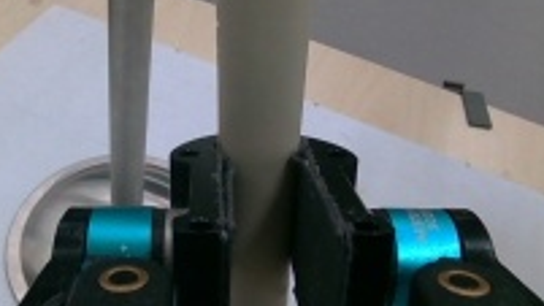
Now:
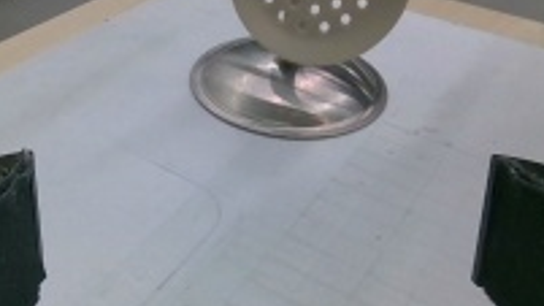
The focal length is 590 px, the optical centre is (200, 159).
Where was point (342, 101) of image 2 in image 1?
hidden
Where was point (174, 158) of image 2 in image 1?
out of view
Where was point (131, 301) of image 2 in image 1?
out of view
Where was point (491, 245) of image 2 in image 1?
on the gripper
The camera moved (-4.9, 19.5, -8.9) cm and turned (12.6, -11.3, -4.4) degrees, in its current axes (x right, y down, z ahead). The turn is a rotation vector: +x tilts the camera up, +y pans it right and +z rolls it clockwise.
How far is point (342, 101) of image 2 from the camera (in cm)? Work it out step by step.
Match in image 1: hidden, so can't triangulate
Estimated depth ≈ 42.9 cm
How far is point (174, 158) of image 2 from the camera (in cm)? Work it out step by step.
Match in image 1: out of view, so can't triangulate
Estimated depth ≈ 37.5 cm
